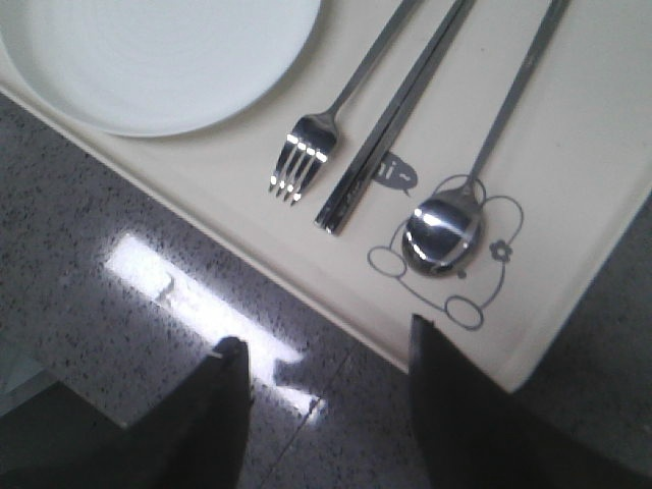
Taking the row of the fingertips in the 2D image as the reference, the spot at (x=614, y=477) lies below it.
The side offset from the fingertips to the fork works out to 1.1 cm to the left.
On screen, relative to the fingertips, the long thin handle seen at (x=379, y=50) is higher.
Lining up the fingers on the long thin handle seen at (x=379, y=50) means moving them 2.7 cm to the right and 6.7 cm up.
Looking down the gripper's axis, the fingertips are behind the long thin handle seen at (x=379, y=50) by 19.7 cm.
